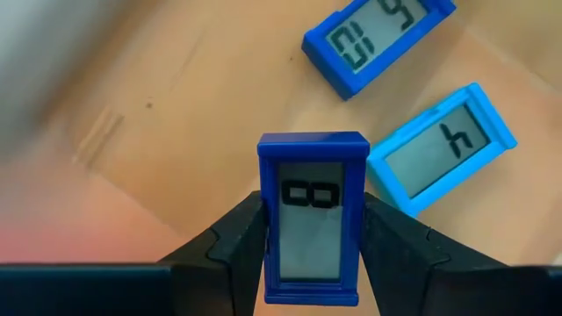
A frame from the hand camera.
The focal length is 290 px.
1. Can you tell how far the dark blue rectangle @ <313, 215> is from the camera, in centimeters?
approx. 9.5 cm
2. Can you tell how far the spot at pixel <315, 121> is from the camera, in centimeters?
approx. 13.8 cm
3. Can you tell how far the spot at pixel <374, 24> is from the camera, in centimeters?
approx. 12.6 cm
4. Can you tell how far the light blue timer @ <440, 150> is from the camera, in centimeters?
approx. 12.8 cm
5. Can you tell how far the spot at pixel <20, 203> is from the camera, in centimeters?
approx. 13.0 cm
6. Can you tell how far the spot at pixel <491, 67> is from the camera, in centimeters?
approx. 14.4 cm
